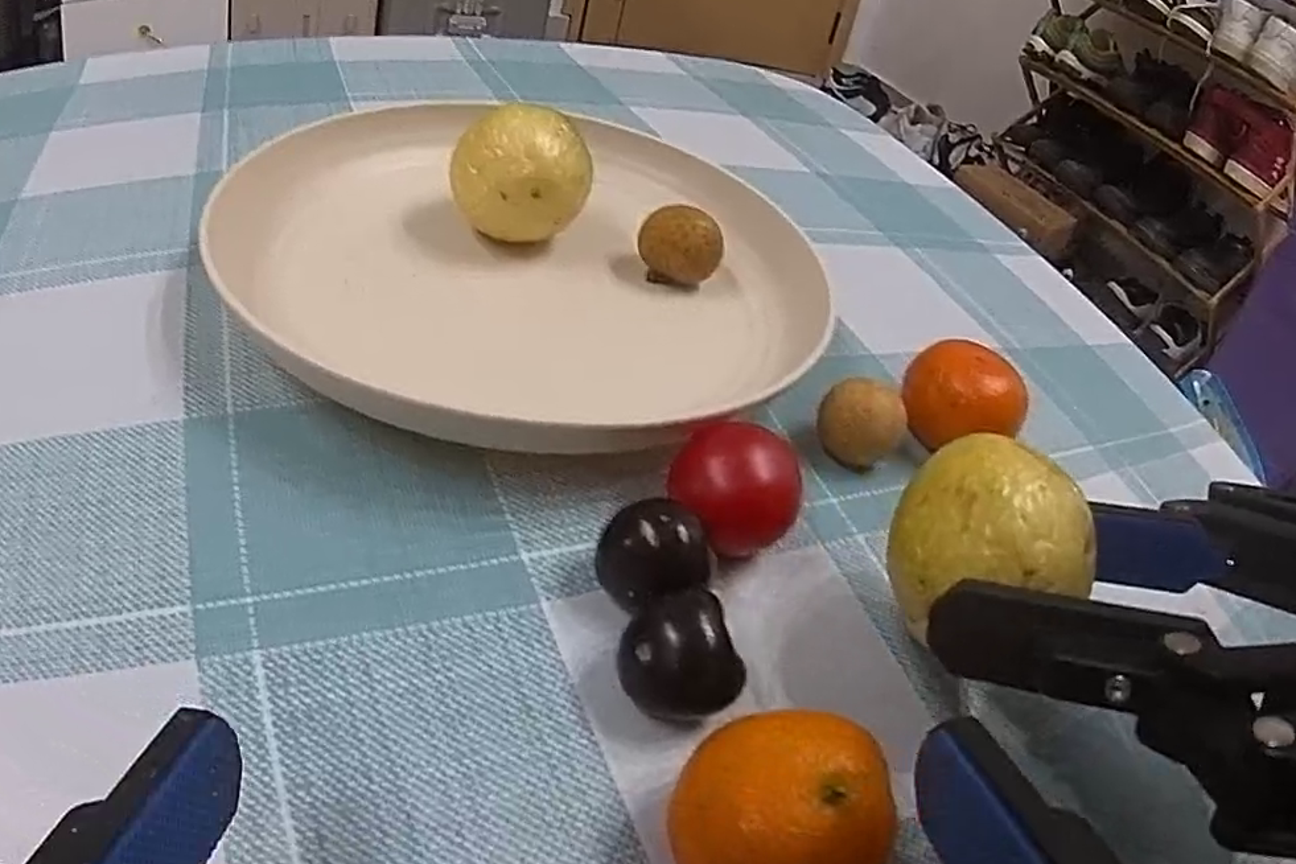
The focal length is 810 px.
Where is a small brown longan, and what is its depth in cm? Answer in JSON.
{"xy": [679, 241], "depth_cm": 29.7}
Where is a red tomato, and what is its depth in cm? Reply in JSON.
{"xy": [739, 485], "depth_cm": 20.7}
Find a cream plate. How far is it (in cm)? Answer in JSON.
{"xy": [362, 344], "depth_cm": 25.3}
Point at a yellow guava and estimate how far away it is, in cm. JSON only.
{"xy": [521, 172], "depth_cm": 28.0}
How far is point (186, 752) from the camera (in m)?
0.10
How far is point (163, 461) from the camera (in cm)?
21.2
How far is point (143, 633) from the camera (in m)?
0.17
